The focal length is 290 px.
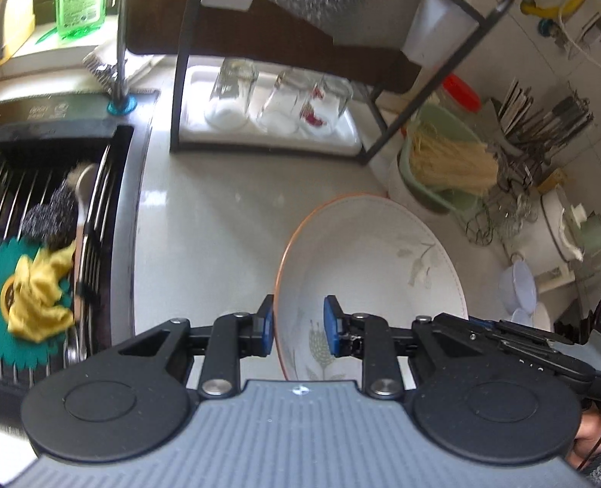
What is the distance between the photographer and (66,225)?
0.274 m

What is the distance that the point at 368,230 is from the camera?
0.667 ft

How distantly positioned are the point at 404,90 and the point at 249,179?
288 mm

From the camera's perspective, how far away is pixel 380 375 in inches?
2.57

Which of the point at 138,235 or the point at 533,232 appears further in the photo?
the point at 533,232

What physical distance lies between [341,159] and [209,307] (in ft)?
0.941

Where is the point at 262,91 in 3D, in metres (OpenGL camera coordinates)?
(-0.055, 0.217, -0.365)

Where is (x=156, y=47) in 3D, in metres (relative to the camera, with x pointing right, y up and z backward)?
(-0.172, 0.232, -0.248)

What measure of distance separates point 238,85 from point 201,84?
0.261 ft

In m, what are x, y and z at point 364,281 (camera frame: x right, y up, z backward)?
(0.046, -0.027, -0.204)

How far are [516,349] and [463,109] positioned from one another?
44.3cm

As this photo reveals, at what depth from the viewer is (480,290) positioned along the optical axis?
451 millimetres

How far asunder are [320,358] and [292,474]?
0.426ft

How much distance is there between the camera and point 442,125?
0.350 m

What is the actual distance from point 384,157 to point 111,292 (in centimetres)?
45.3

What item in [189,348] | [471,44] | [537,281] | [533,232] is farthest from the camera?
[537,281]

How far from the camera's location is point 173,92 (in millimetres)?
232

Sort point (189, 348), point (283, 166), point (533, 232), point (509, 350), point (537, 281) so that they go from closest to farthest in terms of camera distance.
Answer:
point (189, 348) → point (509, 350) → point (283, 166) → point (533, 232) → point (537, 281)

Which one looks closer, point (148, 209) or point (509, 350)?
point (509, 350)

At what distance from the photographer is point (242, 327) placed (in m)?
0.102

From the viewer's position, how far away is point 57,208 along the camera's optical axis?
0.259m

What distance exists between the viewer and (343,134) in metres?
0.422

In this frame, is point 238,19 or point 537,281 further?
point 537,281
